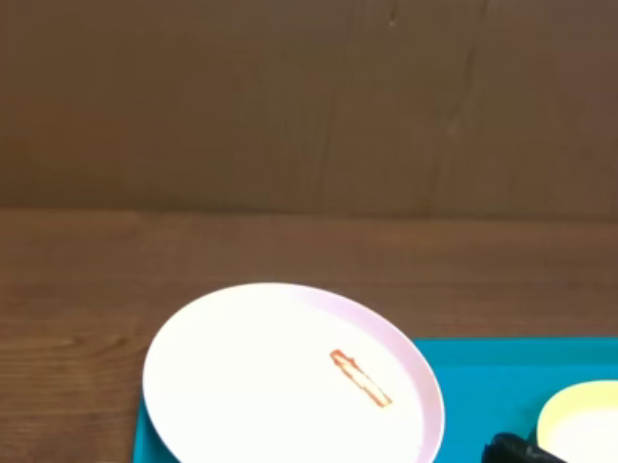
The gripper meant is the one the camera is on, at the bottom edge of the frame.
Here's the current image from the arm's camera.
Which side would I find the tray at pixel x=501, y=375 on relative to my fingers, left or right? right
How deep is the tray relative to the fingertips, in the gripper's pointing direction? In inches, please. Digits only. 9.2
